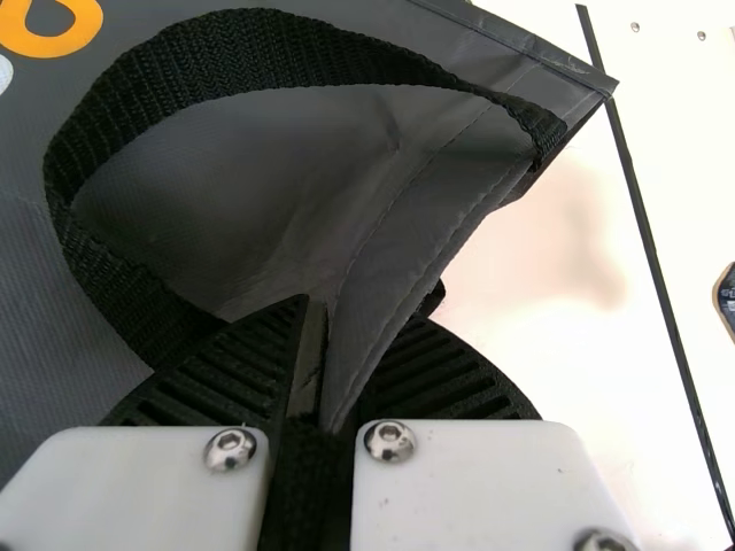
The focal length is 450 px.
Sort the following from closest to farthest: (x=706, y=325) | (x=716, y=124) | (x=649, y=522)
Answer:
(x=649, y=522) → (x=706, y=325) → (x=716, y=124)

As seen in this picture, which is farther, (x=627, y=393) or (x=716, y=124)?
(x=716, y=124)

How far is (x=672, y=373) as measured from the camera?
44.7 centimetres

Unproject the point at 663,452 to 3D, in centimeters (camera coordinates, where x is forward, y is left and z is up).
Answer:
(42.1, -28.1, -17.5)

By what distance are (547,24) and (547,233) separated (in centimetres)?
23.7

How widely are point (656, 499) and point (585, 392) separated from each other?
0.399ft

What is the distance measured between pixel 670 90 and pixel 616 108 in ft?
0.365

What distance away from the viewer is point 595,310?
1.399 feet

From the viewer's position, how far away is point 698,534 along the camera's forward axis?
16.26 inches

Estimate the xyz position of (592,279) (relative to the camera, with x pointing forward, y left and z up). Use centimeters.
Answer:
(43.2, -21.8, -1.1)

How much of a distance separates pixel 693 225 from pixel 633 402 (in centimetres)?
23.1

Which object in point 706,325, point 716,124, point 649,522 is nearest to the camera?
point 649,522

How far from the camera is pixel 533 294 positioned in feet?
1.317

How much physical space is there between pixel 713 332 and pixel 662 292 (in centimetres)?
8.3

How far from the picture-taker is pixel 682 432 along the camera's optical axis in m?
0.436

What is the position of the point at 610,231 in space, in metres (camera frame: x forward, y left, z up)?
(0.455, -0.248, 0.038)

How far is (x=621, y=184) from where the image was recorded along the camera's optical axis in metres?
0.477

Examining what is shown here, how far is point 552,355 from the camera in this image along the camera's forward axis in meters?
0.397

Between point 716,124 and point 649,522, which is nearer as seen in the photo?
point 649,522

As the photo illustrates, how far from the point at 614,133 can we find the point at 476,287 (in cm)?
26.9

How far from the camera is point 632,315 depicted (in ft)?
1.455

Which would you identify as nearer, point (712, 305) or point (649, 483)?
point (649, 483)

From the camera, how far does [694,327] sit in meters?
0.473
